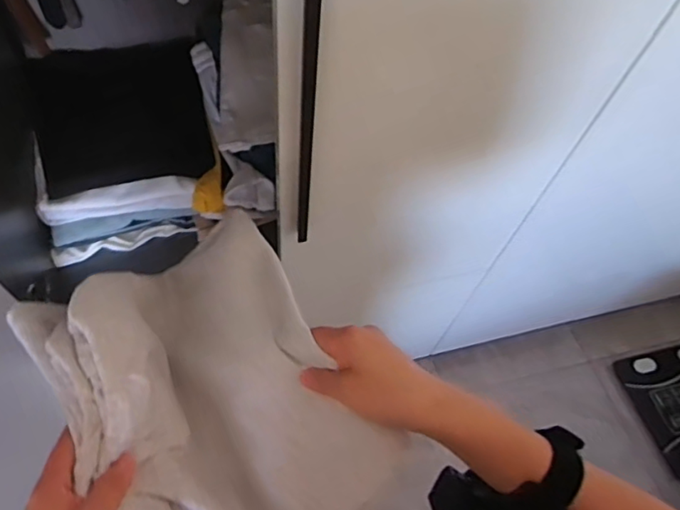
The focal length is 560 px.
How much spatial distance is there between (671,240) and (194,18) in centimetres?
99.2

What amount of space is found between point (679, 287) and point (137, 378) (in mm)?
1197

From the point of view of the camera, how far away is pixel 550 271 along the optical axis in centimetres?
134.8

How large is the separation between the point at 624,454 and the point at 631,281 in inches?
13.79

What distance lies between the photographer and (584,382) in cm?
130.4

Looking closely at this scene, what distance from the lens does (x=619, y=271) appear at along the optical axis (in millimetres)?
1291

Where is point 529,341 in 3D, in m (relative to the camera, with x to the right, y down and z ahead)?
(0.430, 0.201, 1.430)

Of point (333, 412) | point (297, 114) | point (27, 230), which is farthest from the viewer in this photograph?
point (27, 230)

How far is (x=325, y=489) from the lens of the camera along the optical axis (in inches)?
16.93

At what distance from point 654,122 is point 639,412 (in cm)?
61.0

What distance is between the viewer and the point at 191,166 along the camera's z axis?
3.446 ft

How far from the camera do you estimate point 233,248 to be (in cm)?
55.1

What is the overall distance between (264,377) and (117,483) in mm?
132

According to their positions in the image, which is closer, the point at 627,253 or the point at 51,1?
the point at 51,1

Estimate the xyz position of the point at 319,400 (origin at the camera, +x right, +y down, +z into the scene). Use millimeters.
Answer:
(-20, 111, 437)

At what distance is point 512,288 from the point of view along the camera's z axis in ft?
4.55

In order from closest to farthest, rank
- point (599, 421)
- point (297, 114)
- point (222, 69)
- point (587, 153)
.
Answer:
point (297, 114), point (222, 69), point (587, 153), point (599, 421)

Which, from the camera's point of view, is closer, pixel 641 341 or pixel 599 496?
pixel 599 496

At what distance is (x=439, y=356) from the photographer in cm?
134.6

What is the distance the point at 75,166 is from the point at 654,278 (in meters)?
1.18

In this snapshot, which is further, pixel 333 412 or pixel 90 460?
pixel 333 412

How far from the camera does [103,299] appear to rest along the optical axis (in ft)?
1.41

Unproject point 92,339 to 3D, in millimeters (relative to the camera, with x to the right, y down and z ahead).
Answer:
(-188, 64, 399)
